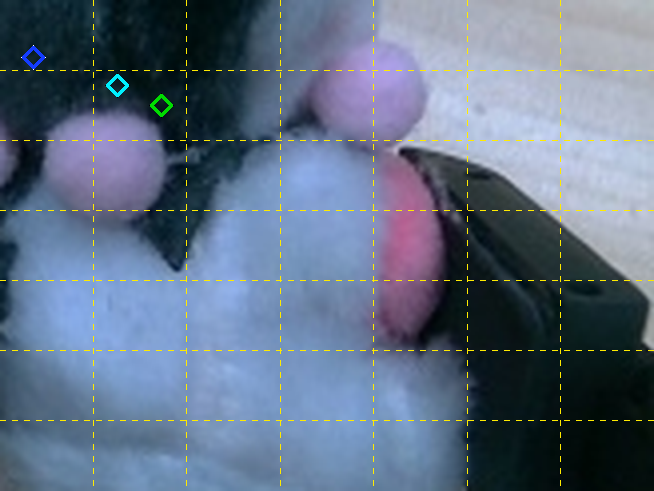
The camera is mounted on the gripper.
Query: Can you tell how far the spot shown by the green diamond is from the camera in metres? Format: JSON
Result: {"value_m": 0.072}
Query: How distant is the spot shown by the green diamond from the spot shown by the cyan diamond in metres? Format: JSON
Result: {"value_m": 0.004}
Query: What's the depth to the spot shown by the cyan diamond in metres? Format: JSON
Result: {"value_m": 0.070}
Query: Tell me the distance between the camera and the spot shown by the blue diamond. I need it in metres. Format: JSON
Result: {"value_m": 0.067}
